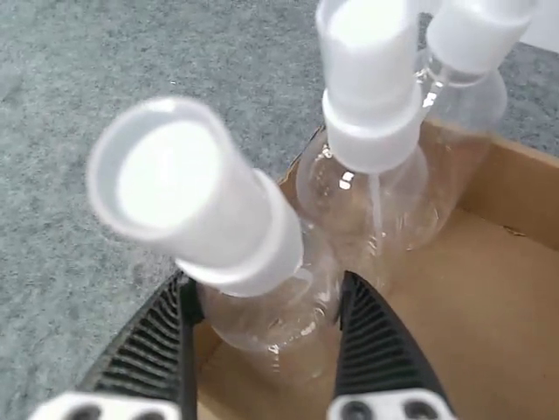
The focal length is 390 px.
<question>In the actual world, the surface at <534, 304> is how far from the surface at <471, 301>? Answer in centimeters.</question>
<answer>They're about 3 cm apart.</answer>
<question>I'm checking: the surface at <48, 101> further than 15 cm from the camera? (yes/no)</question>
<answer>Yes</answer>
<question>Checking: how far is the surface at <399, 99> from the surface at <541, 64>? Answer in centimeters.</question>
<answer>I get 26 cm.</answer>
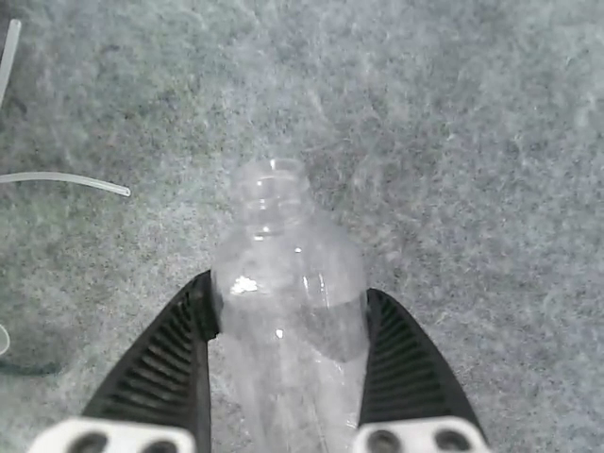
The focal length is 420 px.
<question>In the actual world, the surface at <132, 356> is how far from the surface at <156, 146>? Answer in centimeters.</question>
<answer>They're about 10 cm apart.</answer>
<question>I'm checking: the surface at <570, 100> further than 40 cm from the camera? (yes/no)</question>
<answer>No</answer>
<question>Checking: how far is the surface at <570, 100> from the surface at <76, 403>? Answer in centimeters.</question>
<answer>I get 24 cm.</answer>
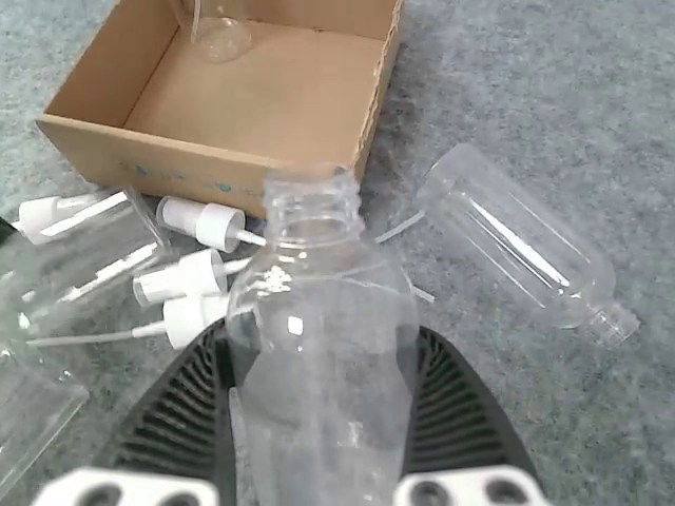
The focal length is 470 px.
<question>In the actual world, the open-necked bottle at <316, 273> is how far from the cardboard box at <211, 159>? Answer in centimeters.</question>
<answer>They're about 13 cm apart.</answer>
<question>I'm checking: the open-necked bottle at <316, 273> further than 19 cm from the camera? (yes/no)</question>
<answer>No</answer>
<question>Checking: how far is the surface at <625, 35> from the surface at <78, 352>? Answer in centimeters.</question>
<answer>I get 40 cm.</answer>
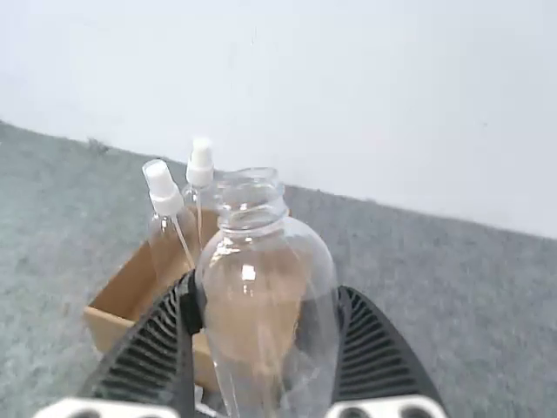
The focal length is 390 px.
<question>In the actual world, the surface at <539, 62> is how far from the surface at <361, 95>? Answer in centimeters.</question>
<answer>They're about 17 cm apart.</answer>
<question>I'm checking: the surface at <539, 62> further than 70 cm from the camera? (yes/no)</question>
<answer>No</answer>
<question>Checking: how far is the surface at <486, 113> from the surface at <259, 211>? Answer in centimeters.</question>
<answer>I get 39 cm.</answer>
